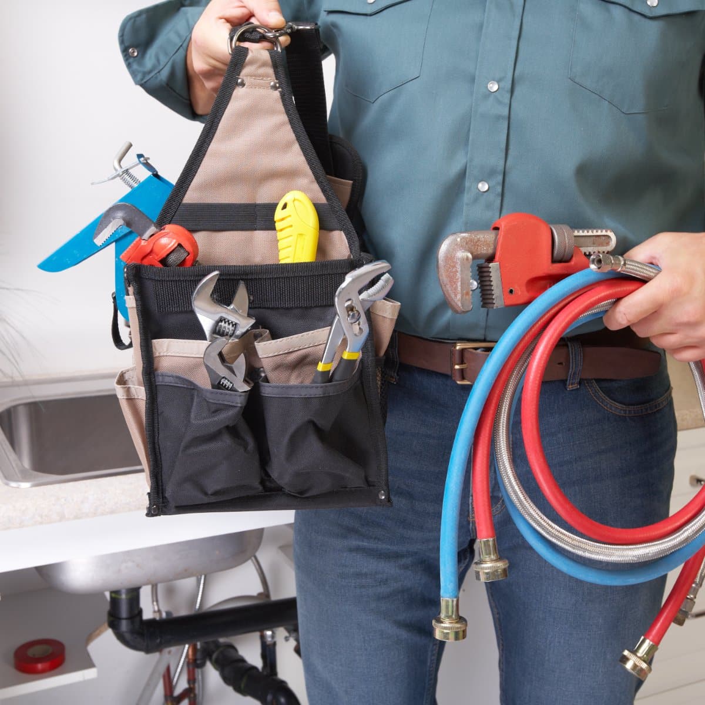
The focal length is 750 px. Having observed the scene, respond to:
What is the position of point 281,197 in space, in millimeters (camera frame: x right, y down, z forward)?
(-71, -154, 748)

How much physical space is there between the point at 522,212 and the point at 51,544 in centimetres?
76

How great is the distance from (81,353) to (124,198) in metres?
0.90

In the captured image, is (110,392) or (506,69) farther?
(110,392)

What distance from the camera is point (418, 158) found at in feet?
2.53

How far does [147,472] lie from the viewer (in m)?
0.76

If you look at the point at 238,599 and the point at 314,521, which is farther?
the point at 238,599

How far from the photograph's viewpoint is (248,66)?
2.30 ft

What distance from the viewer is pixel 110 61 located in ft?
4.98

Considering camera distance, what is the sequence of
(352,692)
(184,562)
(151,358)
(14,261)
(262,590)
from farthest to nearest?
(262,590) → (14,261) → (184,562) → (352,692) → (151,358)

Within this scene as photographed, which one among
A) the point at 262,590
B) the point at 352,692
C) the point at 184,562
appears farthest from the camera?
the point at 262,590

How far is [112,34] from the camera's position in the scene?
4.97 ft

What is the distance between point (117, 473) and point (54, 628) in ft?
2.09

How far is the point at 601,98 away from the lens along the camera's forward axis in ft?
2.43

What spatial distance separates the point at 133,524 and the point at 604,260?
76 centimetres

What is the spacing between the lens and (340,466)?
73cm

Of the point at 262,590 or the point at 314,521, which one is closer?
the point at 314,521

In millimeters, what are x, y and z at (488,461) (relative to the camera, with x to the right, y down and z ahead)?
(129, 103, 715)

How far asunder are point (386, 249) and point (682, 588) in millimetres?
485

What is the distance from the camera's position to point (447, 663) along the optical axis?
1.46 m

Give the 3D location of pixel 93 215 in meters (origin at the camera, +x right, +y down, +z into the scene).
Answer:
(-0.54, -0.28, 1.57)

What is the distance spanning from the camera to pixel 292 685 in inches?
73.0

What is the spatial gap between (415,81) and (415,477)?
42 centimetres
